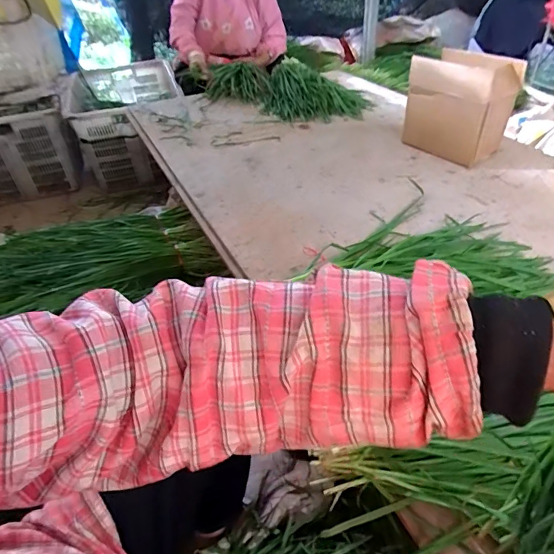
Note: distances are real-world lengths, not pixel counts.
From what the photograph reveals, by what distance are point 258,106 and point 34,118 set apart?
85.8 centimetres

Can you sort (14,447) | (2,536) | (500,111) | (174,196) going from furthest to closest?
1. (174,196)
2. (500,111)
3. (2,536)
4. (14,447)

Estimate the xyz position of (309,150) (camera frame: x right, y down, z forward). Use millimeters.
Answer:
(87, -335, 1118)

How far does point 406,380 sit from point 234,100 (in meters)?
1.469

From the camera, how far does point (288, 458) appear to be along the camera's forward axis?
842mm

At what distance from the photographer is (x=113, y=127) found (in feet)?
5.254

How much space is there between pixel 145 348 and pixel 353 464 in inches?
12.85

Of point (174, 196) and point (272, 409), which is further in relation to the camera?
point (174, 196)

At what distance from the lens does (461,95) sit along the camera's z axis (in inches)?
39.48

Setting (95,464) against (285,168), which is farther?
(285,168)

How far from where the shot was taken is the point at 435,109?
1061mm

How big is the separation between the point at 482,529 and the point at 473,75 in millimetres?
927

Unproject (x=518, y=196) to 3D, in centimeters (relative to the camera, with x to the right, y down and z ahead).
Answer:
(54.5, -18.3, 95.6)

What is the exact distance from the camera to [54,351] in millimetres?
226

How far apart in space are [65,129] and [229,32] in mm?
799

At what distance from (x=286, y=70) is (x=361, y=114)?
383mm

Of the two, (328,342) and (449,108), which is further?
(449,108)

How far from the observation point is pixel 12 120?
156.1cm

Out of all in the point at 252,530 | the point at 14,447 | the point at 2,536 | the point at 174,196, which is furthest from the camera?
the point at 174,196

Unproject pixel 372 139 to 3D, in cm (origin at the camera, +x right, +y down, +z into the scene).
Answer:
(27.9, -40.2, 123.5)

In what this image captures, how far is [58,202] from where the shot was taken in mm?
1748

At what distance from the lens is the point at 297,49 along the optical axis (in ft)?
8.059

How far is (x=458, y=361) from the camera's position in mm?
204
